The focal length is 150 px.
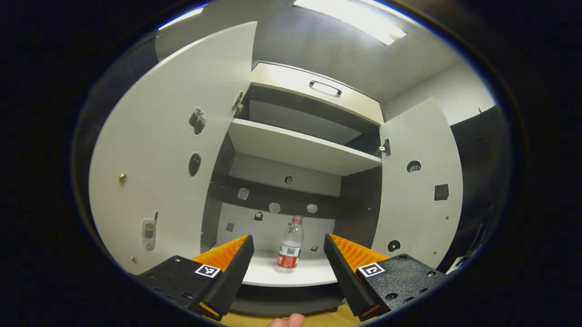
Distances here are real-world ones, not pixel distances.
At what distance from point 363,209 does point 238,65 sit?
59.6 centimetres

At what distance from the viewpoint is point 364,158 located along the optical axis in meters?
0.41

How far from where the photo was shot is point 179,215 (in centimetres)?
15.7

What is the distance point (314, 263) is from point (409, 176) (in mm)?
485

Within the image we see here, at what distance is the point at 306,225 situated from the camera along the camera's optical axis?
1.831 ft

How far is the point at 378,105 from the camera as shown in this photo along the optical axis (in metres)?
0.46

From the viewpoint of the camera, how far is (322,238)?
55.8 cm

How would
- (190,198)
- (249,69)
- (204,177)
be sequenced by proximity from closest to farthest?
(190,198) < (204,177) < (249,69)

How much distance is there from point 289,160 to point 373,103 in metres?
0.43

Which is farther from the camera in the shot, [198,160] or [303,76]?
[303,76]

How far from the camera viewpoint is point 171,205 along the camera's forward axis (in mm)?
136

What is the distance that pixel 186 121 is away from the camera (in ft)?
0.46

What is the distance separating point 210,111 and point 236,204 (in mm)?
425

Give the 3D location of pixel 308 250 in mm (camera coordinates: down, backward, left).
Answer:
(423, -536, -81)

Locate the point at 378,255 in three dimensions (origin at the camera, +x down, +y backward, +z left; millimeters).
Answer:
(83, -80, -72)

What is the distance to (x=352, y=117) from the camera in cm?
44.7

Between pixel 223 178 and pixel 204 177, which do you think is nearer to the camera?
pixel 204 177

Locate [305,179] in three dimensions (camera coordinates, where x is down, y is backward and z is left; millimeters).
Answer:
(64, -609, -66)

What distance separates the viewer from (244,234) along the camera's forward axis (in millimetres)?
491

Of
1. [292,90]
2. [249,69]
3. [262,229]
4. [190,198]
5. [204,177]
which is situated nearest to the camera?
[190,198]

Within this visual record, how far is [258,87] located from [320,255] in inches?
31.17

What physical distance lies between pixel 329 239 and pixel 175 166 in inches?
7.98

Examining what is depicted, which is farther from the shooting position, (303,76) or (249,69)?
(303,76)
